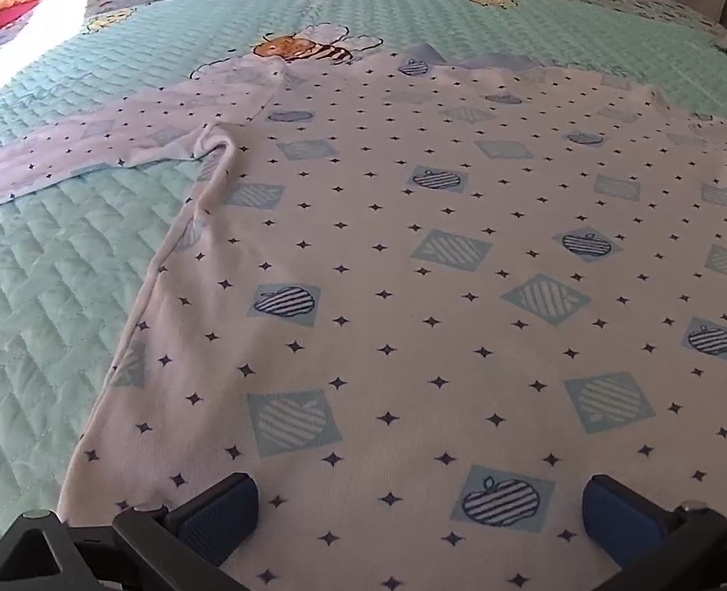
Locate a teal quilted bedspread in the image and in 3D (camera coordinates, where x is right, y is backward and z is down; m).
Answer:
(14,335), at (-0.159, -0.193, 0.013)

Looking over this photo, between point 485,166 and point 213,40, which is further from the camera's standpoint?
point 213,40

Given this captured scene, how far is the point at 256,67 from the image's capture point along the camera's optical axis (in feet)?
1.28

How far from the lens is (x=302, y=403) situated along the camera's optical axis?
0.540 ft

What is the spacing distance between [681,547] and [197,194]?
0.25 meters

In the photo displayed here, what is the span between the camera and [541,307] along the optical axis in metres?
0.19

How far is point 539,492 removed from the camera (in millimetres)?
138

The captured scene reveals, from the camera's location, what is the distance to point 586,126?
317 millimetres

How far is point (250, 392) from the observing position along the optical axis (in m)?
0.17

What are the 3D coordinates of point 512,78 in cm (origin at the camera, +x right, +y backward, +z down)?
(11.1, -36.4, -17.2)

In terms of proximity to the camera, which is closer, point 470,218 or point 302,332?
point 302,332

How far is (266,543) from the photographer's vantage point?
0.13 meters

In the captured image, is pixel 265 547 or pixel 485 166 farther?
pixel 485 166

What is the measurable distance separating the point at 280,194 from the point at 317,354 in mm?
107

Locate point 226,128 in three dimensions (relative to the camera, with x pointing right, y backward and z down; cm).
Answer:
(-8.8, -30.6, -10.6)

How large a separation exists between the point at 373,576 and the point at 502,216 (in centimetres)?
17.4

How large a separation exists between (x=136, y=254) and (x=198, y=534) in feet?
0.52

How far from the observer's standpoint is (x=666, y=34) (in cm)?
63.2
